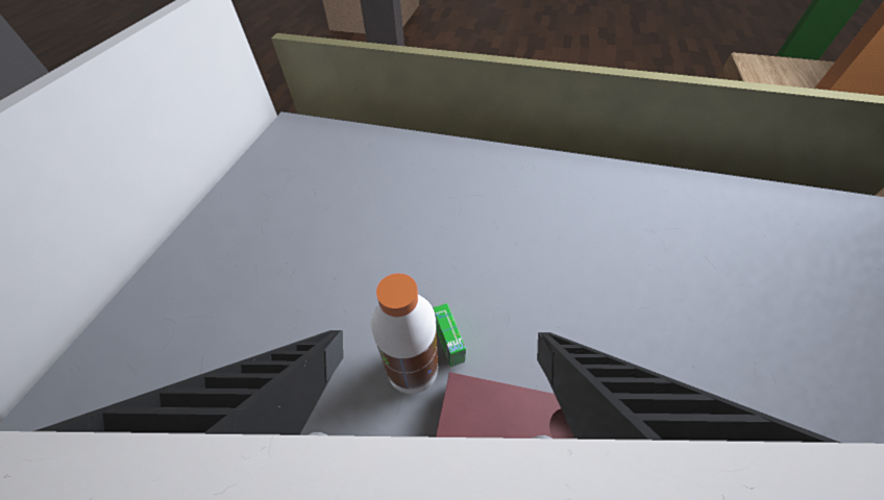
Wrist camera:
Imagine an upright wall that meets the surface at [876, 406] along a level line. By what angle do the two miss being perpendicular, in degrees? 0
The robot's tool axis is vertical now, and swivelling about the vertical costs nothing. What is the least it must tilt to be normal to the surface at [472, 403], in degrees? 0
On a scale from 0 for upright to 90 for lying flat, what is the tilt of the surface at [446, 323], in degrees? 89
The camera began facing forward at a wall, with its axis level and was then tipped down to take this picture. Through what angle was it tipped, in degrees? 52
